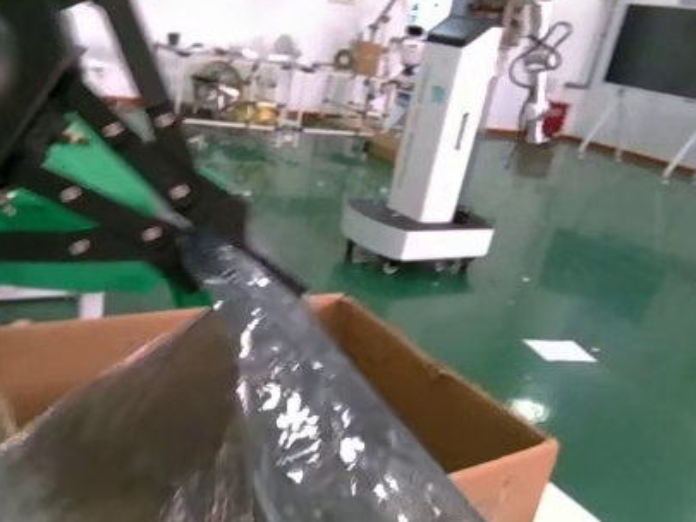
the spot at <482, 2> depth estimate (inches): 126.8
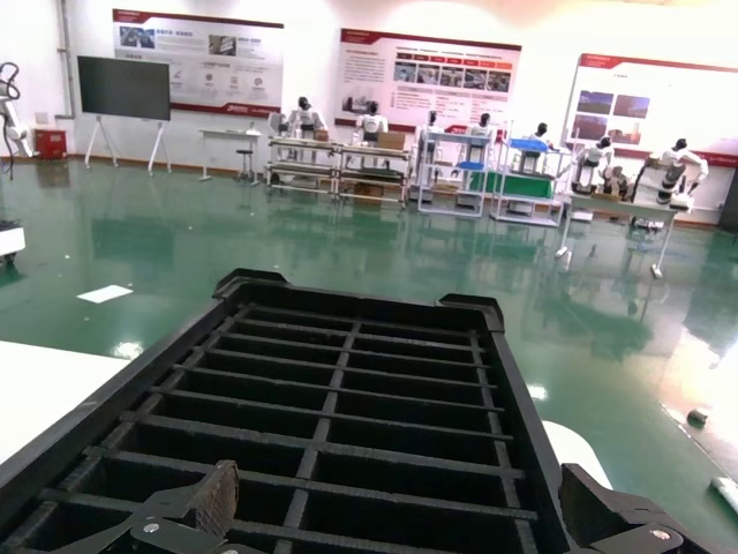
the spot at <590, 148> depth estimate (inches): 229.1
